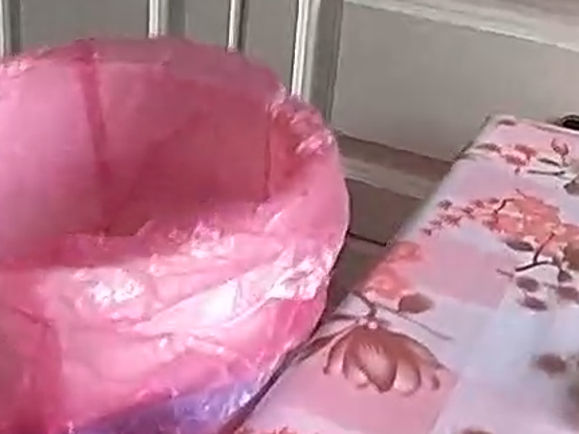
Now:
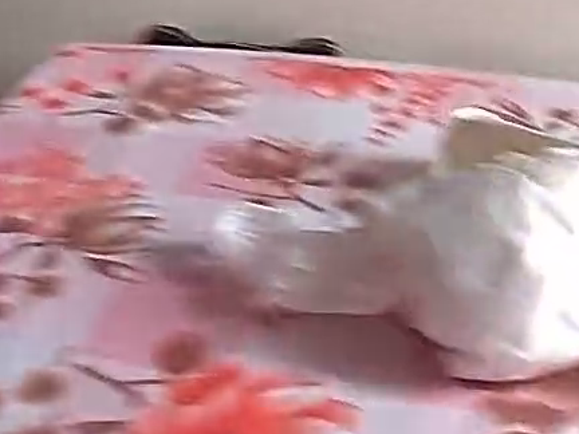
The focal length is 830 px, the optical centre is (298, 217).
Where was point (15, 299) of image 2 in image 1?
[548, 298]
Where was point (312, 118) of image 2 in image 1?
out of view
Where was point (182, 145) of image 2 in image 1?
out of view
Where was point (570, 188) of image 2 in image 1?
out of view
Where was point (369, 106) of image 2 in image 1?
out of view
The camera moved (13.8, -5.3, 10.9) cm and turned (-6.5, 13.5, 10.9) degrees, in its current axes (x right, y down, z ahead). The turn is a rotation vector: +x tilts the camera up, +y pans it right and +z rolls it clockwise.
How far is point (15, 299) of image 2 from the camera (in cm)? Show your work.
Same point in image 1: (548, 298)
Lens distortion: too large to triangulate
Depth ~ 30.4 cm
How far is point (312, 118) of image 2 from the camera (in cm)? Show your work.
Same point in image 1: out of view, so can't triangulate
Depth ~ 44.2 cm
